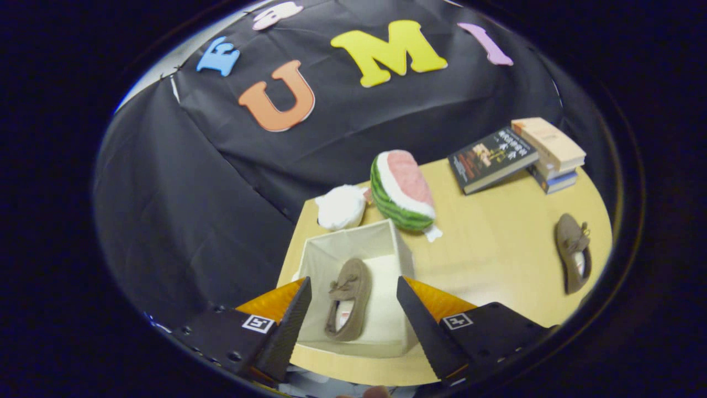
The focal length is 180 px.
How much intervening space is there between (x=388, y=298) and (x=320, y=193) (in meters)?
0.691

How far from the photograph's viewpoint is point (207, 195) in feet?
1.994

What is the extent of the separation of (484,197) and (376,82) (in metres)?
0.565

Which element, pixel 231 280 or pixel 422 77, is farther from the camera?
pixel 231 280

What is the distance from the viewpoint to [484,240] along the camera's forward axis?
1.065 feet

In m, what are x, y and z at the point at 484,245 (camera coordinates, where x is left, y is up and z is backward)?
(-0.282, -0.111, -0.316)

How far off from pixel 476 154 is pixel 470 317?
541mm

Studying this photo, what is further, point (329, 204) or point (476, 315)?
point (329, 204)

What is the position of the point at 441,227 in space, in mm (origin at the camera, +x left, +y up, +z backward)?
(-210, -73, -416)

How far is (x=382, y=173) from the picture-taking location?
0.459 m

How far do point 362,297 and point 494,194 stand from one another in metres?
0.455

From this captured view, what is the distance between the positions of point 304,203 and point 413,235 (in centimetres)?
69.0

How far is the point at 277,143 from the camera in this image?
69.7 cm

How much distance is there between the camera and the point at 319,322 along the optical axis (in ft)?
0.997

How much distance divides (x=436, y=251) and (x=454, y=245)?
45 mm

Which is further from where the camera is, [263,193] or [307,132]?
[263,193]

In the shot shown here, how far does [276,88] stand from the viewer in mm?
511

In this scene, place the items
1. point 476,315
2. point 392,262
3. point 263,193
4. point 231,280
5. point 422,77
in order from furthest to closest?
point 263,193 → point 231,280 → point 422,77 → point 392,262 → point 476,315

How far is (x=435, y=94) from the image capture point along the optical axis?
49.6 cm

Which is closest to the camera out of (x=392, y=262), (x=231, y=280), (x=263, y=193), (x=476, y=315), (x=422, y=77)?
(x=476, y=315)

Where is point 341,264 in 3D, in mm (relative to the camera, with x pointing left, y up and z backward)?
(43, -182, -431)

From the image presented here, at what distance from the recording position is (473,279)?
0.276 meters

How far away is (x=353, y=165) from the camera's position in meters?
0.767
